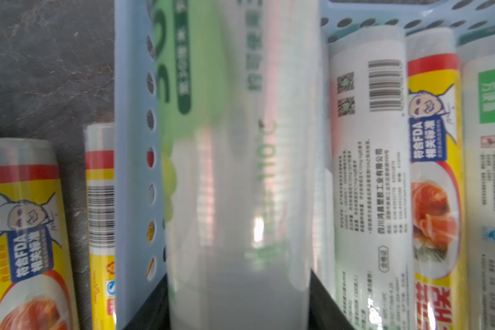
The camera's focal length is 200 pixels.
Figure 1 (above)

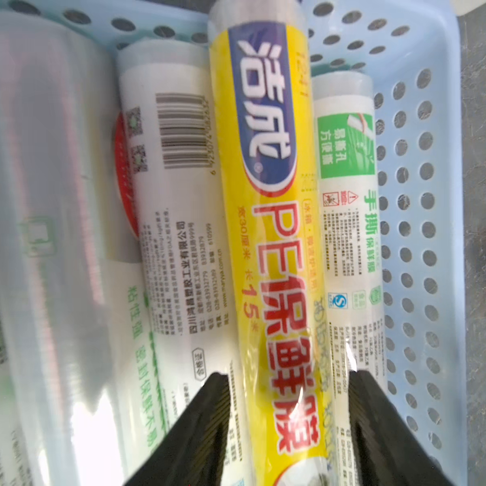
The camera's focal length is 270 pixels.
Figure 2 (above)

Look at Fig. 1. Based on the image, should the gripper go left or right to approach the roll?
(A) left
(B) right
(B) right

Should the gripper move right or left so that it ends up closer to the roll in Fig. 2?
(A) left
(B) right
(A) left

